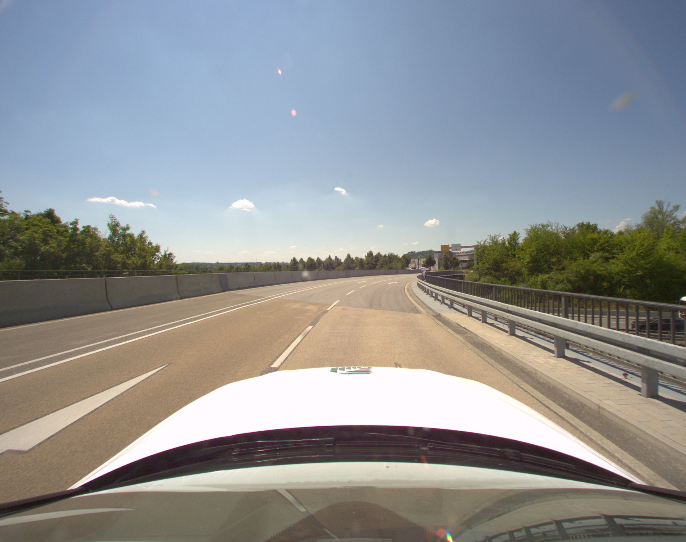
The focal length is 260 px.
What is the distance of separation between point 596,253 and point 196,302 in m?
59.7

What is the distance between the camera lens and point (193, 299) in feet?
43.0

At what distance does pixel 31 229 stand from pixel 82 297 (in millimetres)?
6819

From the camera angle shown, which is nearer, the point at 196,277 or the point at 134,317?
the point at 134,317

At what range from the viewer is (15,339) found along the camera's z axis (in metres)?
5.58

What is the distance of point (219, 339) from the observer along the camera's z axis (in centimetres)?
568

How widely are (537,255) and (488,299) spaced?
57.4 meters

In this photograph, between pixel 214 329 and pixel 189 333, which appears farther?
pixel 214 329

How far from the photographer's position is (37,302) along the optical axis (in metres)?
7.62

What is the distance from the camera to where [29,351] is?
4785mm

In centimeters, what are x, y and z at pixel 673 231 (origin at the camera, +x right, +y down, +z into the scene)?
(5308, -613, 4186)

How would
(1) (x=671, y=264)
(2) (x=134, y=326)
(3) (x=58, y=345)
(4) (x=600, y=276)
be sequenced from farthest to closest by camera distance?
(4) (x=600, y=276), (1) (x=671, y=264), (2) (x=134, y=326), (3) (x=58, y=345)

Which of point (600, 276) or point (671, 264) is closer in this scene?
point (671, 264)

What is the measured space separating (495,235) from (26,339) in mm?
68941

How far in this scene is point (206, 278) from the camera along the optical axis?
50.8 feet

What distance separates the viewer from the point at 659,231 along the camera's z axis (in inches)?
1818

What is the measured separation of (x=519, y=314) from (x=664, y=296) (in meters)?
53.3

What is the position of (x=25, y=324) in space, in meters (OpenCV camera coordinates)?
(-8.98, 1.50, 7.14)

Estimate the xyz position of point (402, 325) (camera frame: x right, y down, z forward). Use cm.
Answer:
(152, 155, 715)

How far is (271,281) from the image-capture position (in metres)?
23.6

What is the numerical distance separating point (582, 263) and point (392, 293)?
44.5m

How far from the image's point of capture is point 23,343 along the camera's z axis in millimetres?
5185

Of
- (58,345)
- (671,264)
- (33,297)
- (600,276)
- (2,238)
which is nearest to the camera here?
(58,345)
